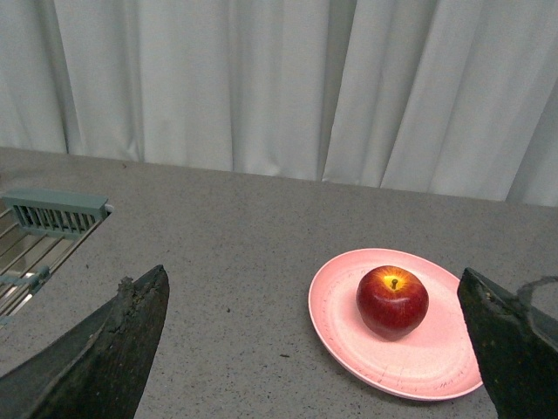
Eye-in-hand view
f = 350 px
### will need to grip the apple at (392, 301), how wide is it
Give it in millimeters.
80 millimeters

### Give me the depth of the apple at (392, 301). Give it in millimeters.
385 millimeters

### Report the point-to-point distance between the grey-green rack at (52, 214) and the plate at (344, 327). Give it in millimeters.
577 millimeters

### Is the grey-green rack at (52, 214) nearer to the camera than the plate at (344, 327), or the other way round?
the plate

